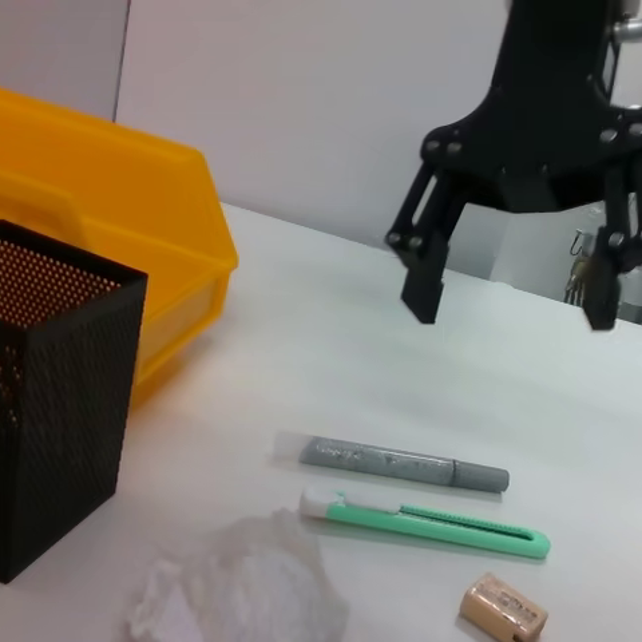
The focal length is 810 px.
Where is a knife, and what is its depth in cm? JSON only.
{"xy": [431, 523], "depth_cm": 39.7}
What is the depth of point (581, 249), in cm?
241.1
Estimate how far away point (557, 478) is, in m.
0.488
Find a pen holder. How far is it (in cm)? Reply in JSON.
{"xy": [50, 401], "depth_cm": 29.4}
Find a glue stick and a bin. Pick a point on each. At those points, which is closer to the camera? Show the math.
Glue stick: pixel (404, 464), depth ~ 43.8 cm
Bin: pixel (103, 214), depth ~ 50.2 cm
Compare the depths: 43.8 < 50.2
Closer to the camera: glue stick
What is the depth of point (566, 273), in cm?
252.0
